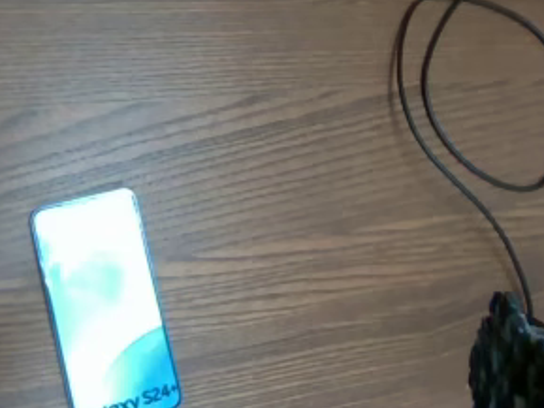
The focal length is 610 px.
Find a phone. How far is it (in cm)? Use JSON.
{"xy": [89, 237], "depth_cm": 43.4}
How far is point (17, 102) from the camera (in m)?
0.447
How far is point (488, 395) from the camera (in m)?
0.097
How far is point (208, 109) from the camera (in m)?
0.491
